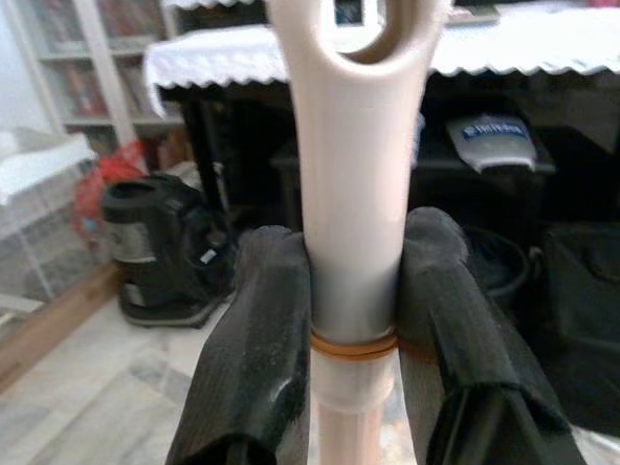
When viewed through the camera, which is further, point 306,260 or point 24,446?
point 24,446

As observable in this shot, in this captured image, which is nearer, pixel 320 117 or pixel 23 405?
pixel 320 117

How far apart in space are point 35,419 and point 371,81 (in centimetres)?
123.7

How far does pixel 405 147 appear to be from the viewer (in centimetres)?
7.4

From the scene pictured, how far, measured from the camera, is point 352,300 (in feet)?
0.280

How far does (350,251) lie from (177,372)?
1.119m

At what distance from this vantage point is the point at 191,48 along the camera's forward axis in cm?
111.6

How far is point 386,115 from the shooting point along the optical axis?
6.7cm

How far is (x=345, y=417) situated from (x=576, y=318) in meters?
0.918

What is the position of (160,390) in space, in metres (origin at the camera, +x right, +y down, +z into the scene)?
(-0.360, 0.380, 1.048)

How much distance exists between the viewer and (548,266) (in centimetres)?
97.8

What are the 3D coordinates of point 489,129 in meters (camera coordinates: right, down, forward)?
(0.432, -0.249, 1.011)

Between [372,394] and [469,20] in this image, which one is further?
[469,20]

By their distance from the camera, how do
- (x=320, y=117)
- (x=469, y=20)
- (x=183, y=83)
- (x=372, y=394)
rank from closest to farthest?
(x=320, y=117) < (x=372, y=394) < (x=469, y=20) < (x=183, y=83)

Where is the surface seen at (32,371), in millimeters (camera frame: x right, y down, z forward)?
(-725, 363, 1145)

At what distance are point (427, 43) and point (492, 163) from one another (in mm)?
955

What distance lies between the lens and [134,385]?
1.066 m

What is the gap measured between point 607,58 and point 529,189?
0.303 m

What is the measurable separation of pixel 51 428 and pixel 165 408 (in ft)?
0.832

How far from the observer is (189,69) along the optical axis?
45.10 inches

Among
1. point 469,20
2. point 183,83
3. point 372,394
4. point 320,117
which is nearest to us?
point 320,117

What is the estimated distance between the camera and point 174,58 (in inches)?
44.98

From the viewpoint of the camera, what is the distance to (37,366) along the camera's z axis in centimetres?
116.2
